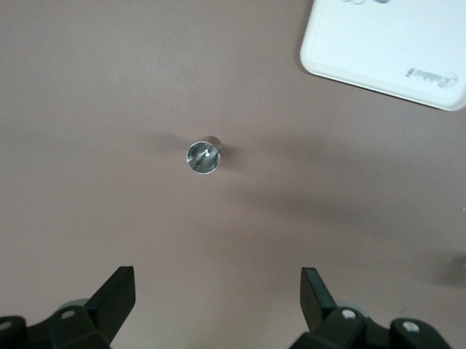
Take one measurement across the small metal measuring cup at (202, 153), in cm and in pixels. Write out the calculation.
Physical span ~ 4.9 cm
Edges: (187, 152), (220, 156)
Apparent span = sqrt((220 - 187)**2 + (156 - 152)**2) = 33 px
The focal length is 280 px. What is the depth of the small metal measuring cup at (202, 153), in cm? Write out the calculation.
Depth = focal length * physical span / apparent span = 280 * 4.9 / 33 = 41.6 cm
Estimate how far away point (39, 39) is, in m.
0.47
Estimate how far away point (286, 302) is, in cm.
60.3
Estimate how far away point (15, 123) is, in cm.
51.0
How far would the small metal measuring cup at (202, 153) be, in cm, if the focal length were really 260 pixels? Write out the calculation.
Depth = focal length * physical span / apparent span = 260 * 4.9 / 33 = 38.6 cm
